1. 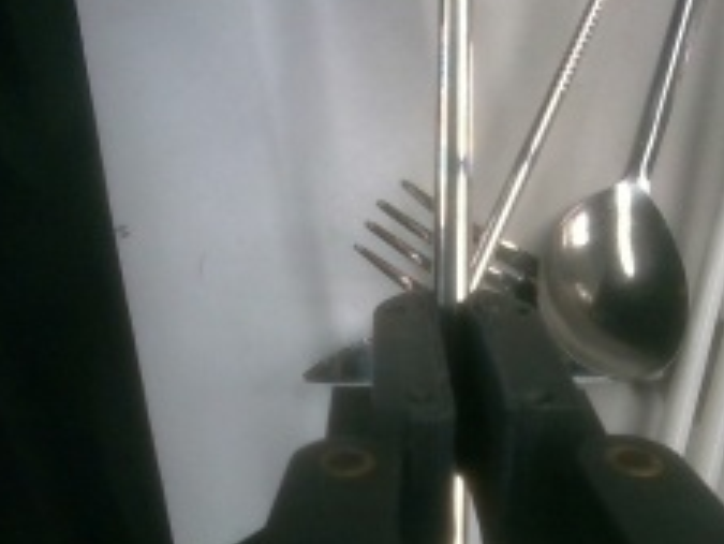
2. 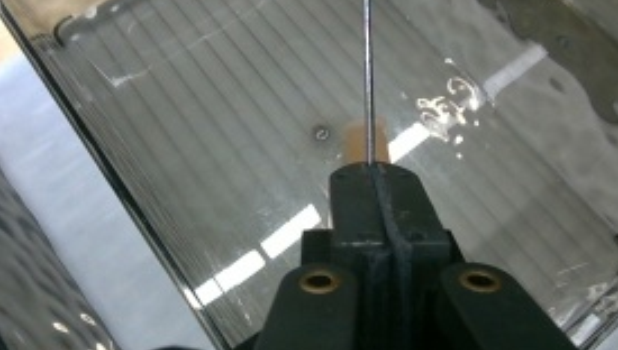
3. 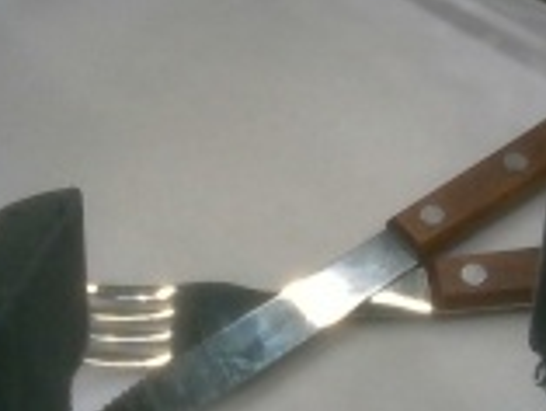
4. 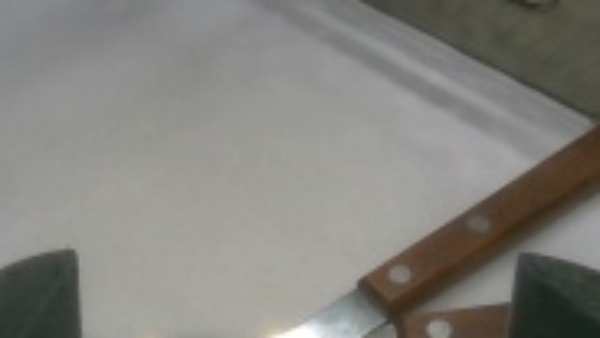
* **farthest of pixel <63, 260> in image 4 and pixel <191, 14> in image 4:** Pixel <191, 14> in image 4.
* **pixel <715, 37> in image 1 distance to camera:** 18 centimetres.
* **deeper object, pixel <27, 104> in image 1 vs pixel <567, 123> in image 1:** Pixel <27, 104> in image 1.
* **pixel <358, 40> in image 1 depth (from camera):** 17 centimetres.
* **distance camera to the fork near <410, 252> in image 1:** 16 centimetres.
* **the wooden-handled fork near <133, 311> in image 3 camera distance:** 20 centimetres.
